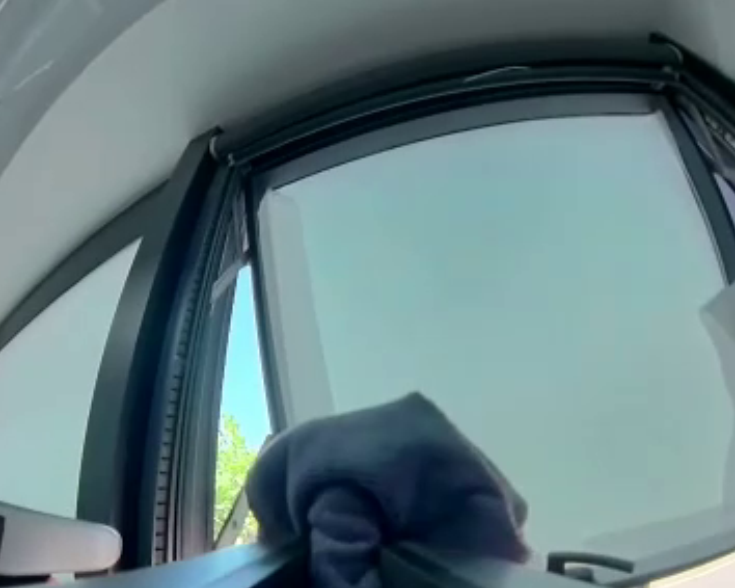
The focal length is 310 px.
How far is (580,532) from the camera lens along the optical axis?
1.052 feet

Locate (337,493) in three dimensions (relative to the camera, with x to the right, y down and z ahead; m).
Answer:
(-0.009, 0.061, 0.083)

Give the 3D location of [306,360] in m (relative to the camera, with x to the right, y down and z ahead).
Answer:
(-0.103, 0.109, 0.508)

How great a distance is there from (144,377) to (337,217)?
0.41 metres

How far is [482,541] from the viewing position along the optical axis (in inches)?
3.21

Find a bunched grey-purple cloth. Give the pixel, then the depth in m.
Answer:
(380,480), 0.085 m

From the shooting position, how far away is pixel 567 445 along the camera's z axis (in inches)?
14.61

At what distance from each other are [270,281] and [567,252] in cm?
48.5

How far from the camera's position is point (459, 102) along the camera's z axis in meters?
0.48

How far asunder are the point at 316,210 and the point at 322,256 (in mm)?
96

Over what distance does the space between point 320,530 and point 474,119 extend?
2.007 ft

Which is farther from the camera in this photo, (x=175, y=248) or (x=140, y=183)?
(x=140, y=183)

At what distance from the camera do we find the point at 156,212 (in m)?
0.45

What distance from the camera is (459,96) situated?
18.48 inches

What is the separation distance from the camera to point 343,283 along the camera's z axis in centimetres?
53.9

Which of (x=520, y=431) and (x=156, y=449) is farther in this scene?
(x=520, y=431)

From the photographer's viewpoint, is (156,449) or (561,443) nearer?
(156,449)

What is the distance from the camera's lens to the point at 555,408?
393mm
